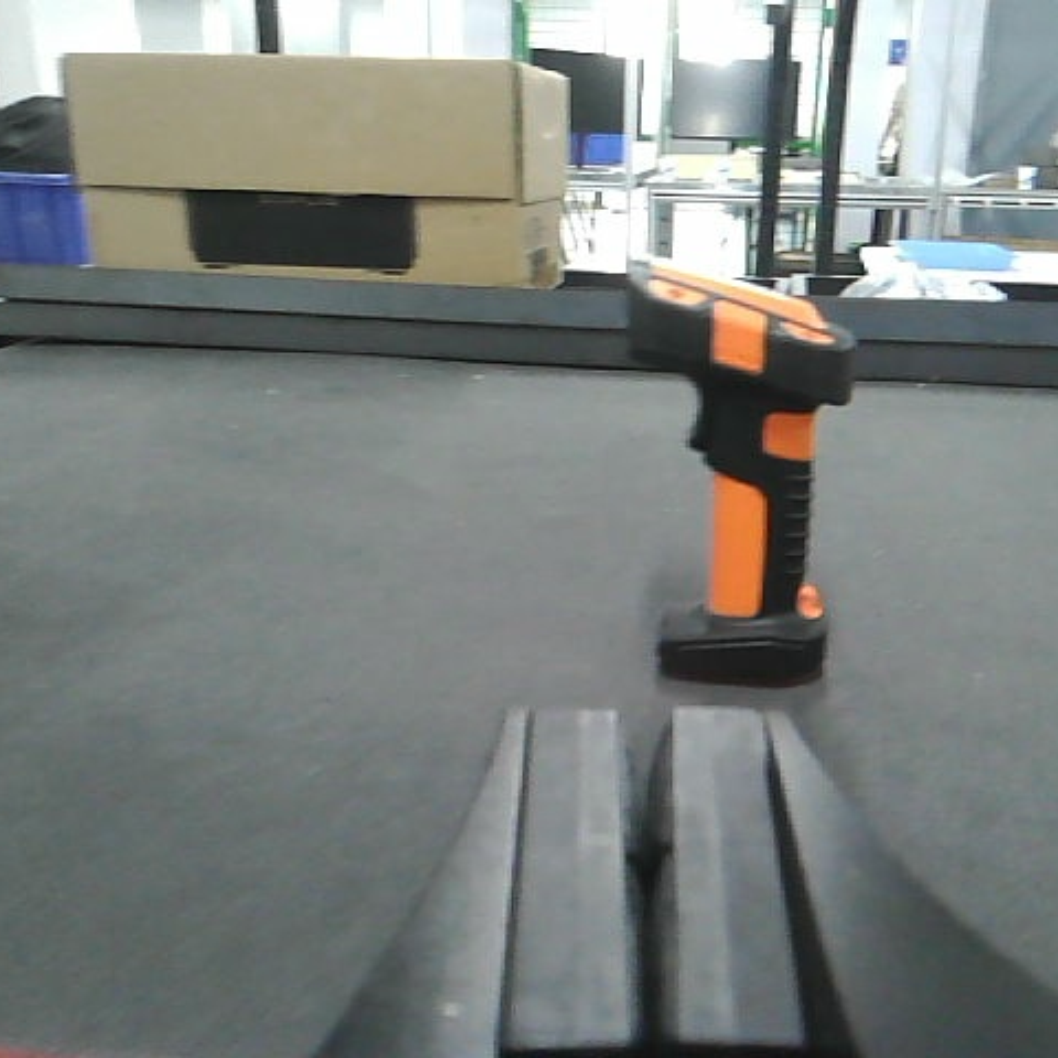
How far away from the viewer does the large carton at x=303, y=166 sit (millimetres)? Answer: Approximately 1131 millimetres.
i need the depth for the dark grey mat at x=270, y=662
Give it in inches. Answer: Approximately 20.2 inches.
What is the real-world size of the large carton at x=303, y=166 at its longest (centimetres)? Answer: Approximately 52.0 centimetres.
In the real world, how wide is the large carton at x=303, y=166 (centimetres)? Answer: Approximately 21.9 centimetres.
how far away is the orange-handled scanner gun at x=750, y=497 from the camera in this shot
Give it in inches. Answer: Approximately 18.7 inches.
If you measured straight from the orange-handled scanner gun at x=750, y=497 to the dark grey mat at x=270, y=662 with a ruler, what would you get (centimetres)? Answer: Approximately 23.7 centimetres.
